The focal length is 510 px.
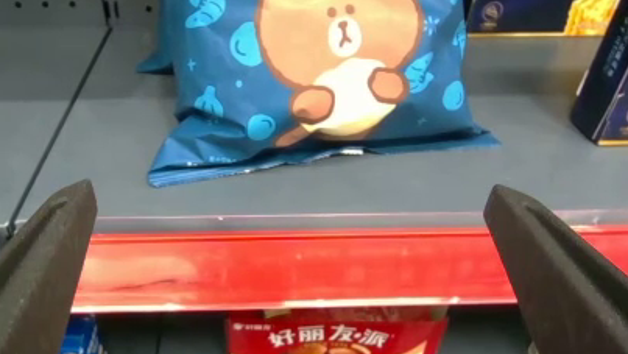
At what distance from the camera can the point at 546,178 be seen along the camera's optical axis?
301 millimetres

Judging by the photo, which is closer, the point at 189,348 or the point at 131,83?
the point at 131,83

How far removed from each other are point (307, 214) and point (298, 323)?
1.153 ft

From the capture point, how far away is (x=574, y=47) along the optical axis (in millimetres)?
479

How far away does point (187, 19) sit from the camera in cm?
25.6

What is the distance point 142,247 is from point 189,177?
0.047m

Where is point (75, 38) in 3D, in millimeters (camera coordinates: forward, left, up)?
(439, 212, 124)

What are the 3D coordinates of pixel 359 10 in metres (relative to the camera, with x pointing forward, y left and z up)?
(0.261, -0.021, 0.082)

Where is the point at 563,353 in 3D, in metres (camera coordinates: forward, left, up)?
(0.095, -0.045, -0.032)

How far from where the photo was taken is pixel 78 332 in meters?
0.513

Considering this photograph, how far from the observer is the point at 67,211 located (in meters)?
0.102

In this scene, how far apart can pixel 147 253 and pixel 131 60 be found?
21.6 centimetres

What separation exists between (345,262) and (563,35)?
364 mm

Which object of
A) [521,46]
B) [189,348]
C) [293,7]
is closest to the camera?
[293,7]

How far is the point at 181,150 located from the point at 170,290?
75 mm

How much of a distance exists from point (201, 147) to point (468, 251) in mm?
149

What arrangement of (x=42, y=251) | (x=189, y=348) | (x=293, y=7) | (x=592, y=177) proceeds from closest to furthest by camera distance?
(x=42, y=251)
(x=293, y=7)
(x=592, y=177)
(x=189, y=348)

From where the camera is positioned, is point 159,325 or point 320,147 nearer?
point 320,147

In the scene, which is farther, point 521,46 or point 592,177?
point 521,46

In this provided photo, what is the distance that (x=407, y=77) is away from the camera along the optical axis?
27.3 centimetres

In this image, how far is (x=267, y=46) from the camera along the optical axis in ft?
0.826

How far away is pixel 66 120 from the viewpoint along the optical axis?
318 mm

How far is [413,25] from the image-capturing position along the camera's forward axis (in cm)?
27.0
